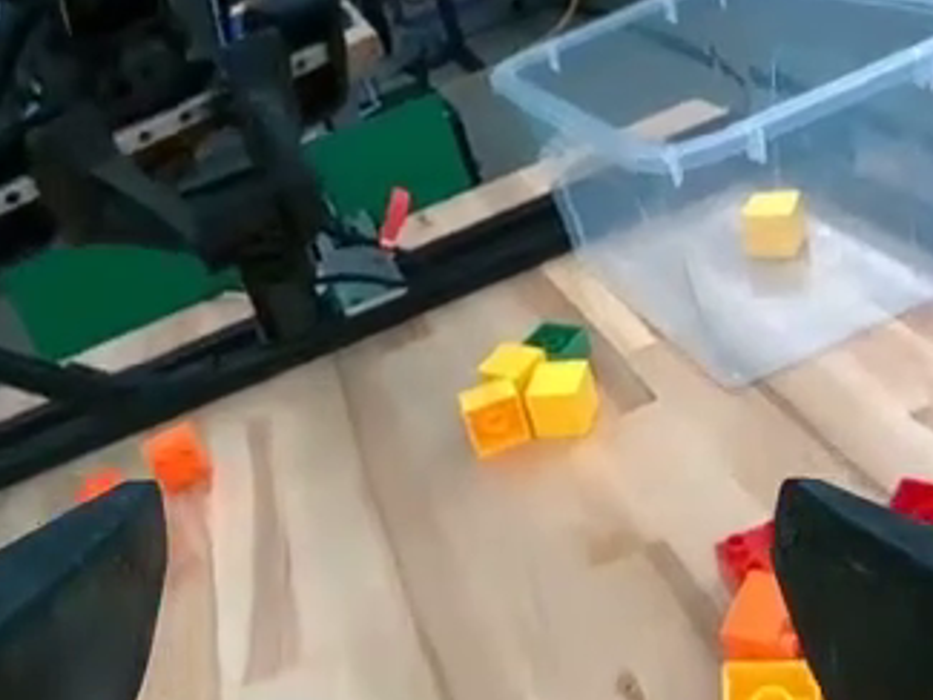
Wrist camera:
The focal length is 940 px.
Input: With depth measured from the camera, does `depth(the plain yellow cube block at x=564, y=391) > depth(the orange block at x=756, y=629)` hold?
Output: Yes
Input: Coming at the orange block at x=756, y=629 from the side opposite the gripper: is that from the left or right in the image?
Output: Right
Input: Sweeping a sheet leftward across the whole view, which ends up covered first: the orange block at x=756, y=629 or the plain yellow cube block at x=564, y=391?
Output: The orange block
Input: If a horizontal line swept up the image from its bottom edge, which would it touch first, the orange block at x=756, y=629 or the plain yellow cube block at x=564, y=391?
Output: The orange block
